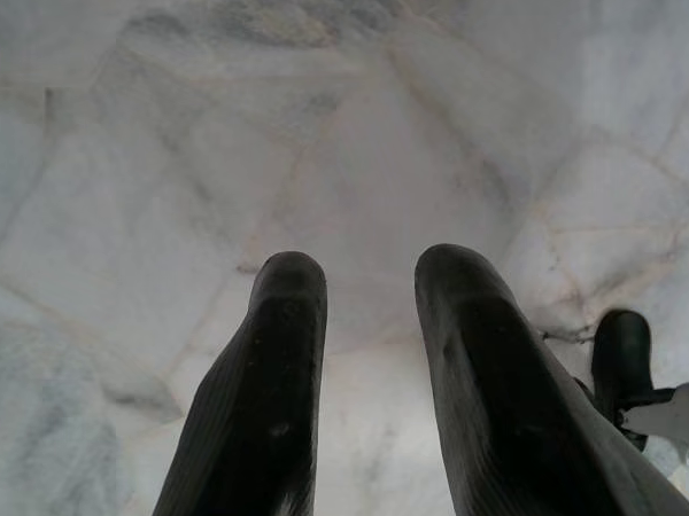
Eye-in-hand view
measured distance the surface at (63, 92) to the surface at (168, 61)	0.165 meters.
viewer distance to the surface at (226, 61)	0.664 meters.
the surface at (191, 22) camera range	0.667 meters.
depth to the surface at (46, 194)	0.673 meters.
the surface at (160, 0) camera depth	0.671 meters.
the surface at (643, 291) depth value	0.651 meters.
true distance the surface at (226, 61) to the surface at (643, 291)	0.672 meters.
